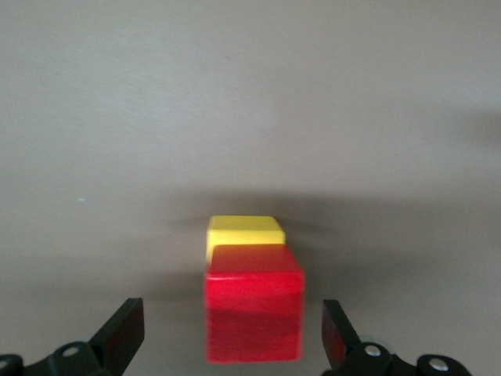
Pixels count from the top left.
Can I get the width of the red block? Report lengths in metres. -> about 0.049 meters
